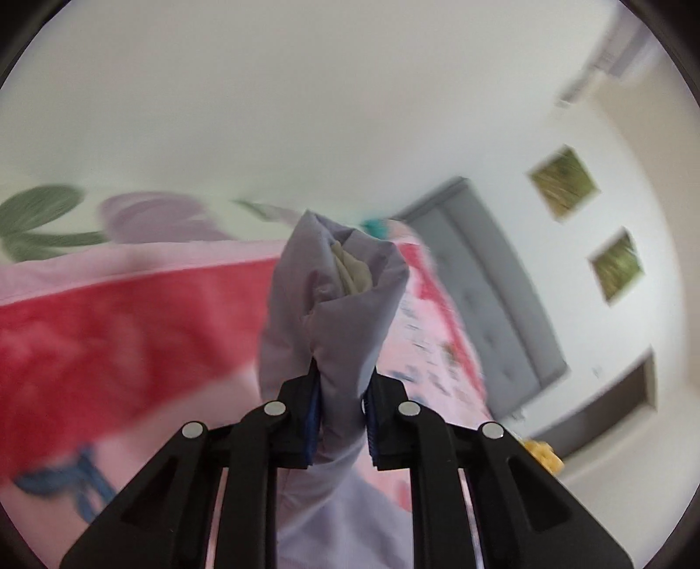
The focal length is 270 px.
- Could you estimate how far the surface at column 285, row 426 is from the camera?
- 7cm
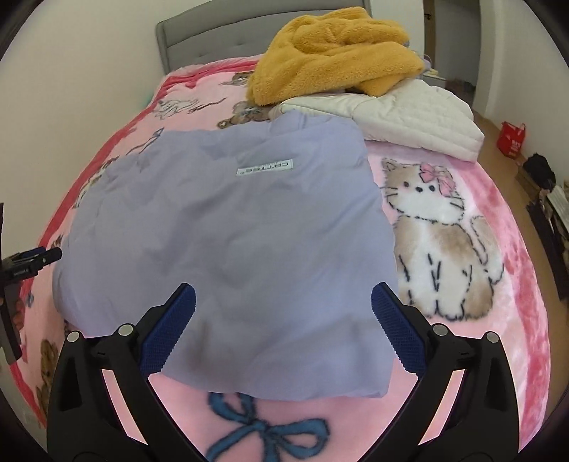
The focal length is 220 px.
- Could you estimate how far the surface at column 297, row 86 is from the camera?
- 37cm
